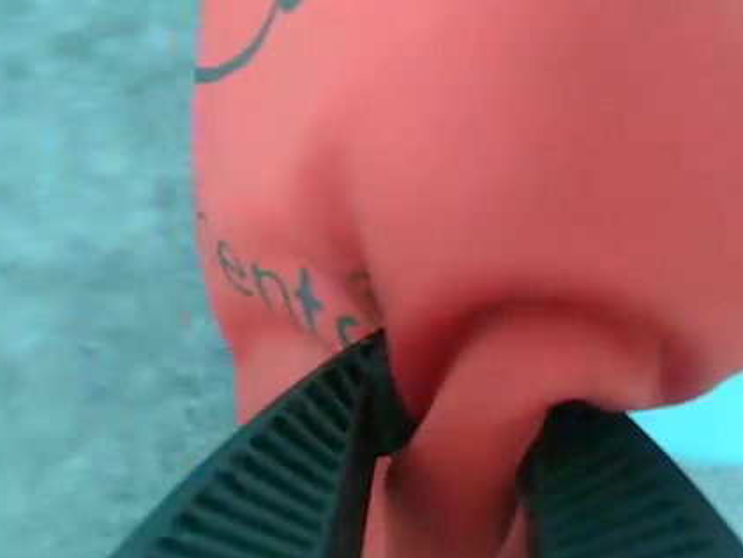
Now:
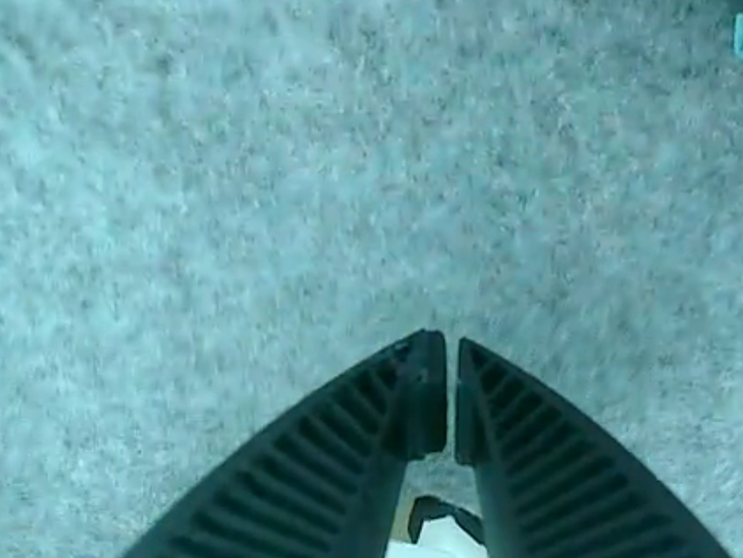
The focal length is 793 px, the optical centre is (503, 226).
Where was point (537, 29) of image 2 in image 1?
[171, 386]
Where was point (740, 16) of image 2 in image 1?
hidden
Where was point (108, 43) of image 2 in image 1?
out of view
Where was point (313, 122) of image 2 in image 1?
out of view
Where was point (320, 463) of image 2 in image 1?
on the gripper
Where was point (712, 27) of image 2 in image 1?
hidden
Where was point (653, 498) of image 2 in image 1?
on the gripper
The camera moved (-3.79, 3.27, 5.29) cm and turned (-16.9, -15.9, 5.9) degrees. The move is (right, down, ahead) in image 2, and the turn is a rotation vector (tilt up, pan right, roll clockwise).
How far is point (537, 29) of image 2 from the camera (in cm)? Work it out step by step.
Same point in image 1: (171, 386)
Lens distortion: small
Without the rotation = (171, 386) rotated by (16.9, 15.9, -5.9) degrees = (418, 165)
Disparity in y = 165 - 29 = 136 px
Pixels from centre = 165 - 226 = -61 px
Depth = (focal length * move down - pixels from centre * move ahead) / disparity = (793 * 3.27 - (-61) * 5.29) / 136 = (2593.11 - (-322.69)) / 136 = 2915.8 / 136 = 21.4 cm
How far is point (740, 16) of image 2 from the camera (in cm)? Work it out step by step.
Same point in image 1: hidden, so can't triangulate
Estimated depth ~ 20.7 cm
